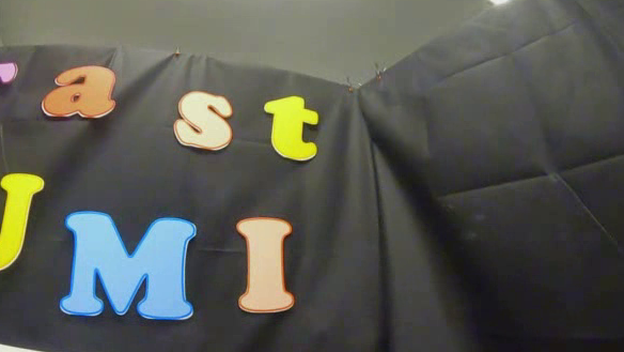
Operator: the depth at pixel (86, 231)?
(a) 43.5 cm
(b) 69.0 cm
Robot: (b)
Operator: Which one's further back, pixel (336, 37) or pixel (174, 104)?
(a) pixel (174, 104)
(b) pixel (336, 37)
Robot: (b)
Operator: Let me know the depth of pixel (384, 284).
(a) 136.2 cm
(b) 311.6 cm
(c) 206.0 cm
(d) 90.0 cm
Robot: (d)
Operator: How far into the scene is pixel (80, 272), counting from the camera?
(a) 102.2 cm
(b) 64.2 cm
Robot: (b)
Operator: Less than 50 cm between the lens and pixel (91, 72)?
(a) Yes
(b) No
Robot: (b)
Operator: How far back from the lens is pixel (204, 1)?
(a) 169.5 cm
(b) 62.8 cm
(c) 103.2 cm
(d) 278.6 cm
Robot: (a)
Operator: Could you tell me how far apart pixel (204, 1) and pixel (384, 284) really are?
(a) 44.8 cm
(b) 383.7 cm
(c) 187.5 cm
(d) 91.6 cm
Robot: (c)
